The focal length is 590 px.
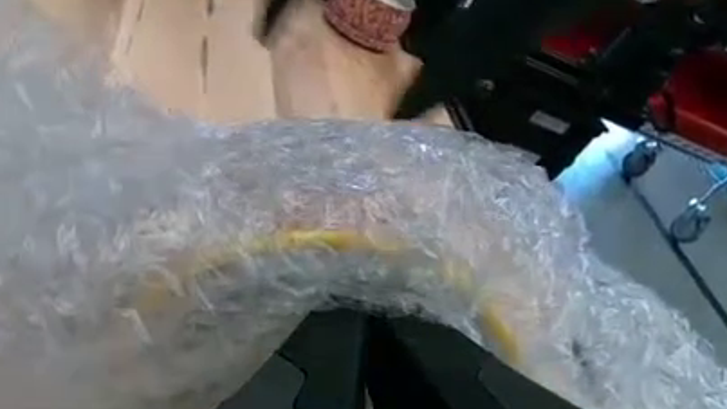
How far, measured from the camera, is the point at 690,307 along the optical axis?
197.2cm

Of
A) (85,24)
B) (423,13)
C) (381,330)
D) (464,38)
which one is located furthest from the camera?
(423,13)

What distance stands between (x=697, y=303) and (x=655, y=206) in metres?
0.527

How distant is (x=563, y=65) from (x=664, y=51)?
8.7cm

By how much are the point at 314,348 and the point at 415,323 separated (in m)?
0.017

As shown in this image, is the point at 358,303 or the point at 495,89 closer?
the point at 358,303

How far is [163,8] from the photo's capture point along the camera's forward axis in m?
0.321

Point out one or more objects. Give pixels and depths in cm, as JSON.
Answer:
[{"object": "yellowish mug", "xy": [347, 253], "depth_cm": 9.3}]

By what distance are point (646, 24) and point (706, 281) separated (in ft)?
6.429

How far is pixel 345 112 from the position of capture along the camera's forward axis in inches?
13.30

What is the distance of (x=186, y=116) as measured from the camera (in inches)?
10.34

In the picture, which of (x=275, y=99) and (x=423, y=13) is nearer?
(x=275, y=99)

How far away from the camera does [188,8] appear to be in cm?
33.5

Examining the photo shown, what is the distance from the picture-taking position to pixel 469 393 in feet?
0.214

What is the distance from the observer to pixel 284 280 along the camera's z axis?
0.096m

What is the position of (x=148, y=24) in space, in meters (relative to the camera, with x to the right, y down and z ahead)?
(-0.114, -0.096, 0.301)

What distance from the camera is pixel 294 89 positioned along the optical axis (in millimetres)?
328

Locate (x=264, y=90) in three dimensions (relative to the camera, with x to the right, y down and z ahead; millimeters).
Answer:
(-54, -61, 311)
